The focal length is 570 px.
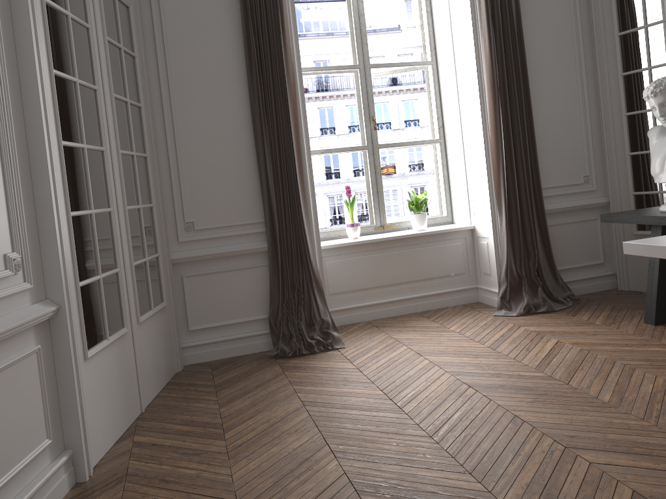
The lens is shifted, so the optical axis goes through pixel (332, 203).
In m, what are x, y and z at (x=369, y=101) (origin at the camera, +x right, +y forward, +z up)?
(0.33, 5.22, 0.92)

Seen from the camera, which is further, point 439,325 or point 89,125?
point 439,325

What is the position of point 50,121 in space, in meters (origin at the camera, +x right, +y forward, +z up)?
(-1.25, 2.55, 0.36)

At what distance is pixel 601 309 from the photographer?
14.6ft

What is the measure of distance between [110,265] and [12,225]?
2.74 feet

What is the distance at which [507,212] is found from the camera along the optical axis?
4717 mm

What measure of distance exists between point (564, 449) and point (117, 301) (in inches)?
90.6

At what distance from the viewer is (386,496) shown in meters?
2.14

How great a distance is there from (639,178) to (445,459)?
3.42 meters

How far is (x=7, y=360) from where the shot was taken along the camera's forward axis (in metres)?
2.17

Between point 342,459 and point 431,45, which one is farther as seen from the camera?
point 431,45

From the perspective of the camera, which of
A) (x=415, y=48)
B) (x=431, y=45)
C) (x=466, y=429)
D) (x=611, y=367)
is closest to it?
(x=466, y=429)

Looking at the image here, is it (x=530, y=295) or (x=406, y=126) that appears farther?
(x=406, y=126)

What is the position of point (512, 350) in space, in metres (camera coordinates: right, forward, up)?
(1.15, 3.68, -0.95)

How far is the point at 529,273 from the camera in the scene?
4714mm

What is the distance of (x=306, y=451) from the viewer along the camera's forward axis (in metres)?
2.58

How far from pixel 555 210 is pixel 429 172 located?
3.44m

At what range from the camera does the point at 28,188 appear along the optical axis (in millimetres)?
2440

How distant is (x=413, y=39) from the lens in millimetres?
8231

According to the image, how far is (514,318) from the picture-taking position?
4.44 metres

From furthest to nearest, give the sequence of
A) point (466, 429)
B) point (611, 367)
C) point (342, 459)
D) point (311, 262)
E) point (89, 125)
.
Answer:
point (311, 262) > point (611, 367) > point (89, 125) > point (466, 429) > point (342, 459)

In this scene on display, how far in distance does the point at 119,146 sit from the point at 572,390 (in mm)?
2804

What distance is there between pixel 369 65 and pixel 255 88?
142cm
